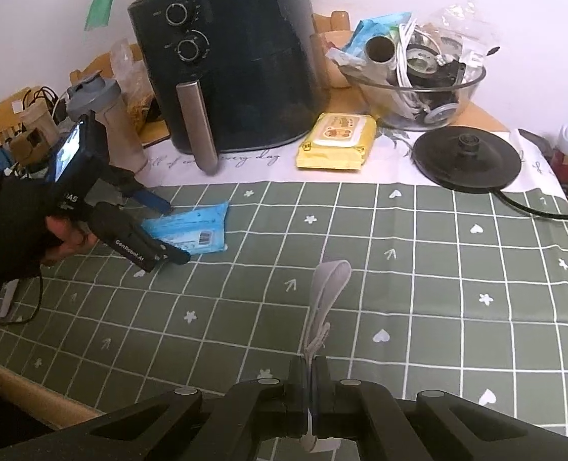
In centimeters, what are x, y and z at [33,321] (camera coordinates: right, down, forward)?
(-34.6, 11.3, 42.7)

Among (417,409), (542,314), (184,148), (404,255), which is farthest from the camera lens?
(184,148)

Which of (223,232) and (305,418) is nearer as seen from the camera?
(305,418)

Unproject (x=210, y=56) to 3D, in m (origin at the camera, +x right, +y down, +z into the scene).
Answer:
(-0.100, -0.236, 0.470)

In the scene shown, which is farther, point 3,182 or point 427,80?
point 427,80

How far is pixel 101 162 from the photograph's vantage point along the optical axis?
32.7cm

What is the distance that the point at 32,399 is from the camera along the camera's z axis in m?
0.167

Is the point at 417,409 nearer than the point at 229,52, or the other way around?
the point at 417,409

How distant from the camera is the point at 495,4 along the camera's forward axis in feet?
1.875

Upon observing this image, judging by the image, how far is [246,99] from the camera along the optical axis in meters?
0.517

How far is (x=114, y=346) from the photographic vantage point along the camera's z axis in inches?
14.62

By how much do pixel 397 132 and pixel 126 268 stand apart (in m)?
0.430

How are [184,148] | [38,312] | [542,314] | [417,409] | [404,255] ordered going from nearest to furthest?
[417,409]
[542,314]
[404,255]
[38,312]
[184,148]

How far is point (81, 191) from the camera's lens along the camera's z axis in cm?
33.3

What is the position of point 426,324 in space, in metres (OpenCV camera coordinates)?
(0.128, 0.082, 0.316)

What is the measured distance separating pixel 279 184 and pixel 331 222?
110mm

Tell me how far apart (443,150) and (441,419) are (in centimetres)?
47.2

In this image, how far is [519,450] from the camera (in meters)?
0.052

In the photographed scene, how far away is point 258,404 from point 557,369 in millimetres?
302

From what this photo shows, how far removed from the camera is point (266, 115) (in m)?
0.538

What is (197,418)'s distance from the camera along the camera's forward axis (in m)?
0.079

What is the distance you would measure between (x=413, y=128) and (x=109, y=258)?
0.472 meters

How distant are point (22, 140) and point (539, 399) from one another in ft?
2.425
